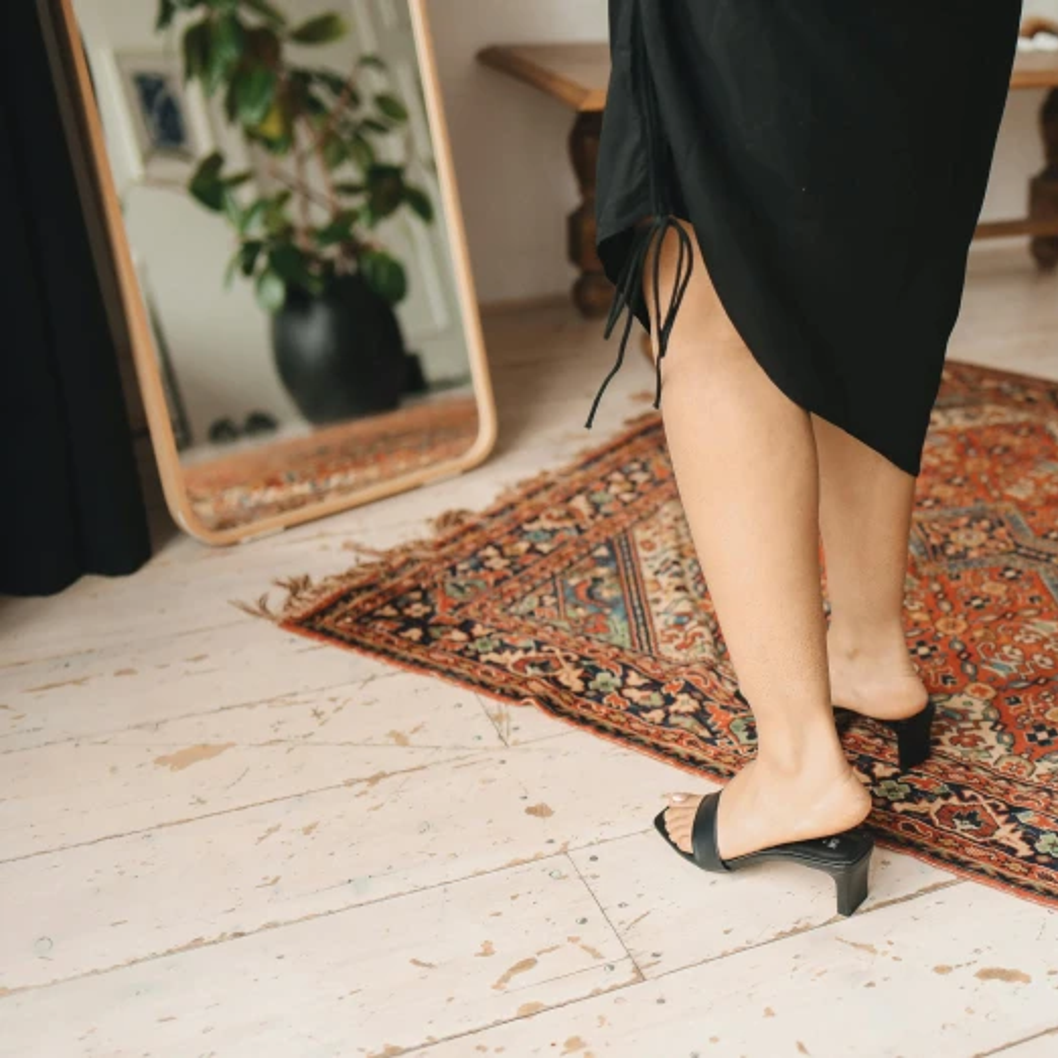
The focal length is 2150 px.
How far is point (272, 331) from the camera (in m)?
2.62
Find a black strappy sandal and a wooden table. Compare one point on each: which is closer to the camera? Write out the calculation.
Black strappy sandal: at (805, 854), depth ≈ 173.1 cm
Wooden table: at (1032, 69), depth ≈ 308.8 cm
Compare the depths: 173.1 < 308.8
Answer: black strappy sandal
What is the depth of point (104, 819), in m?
1.90
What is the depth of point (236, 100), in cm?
256.3
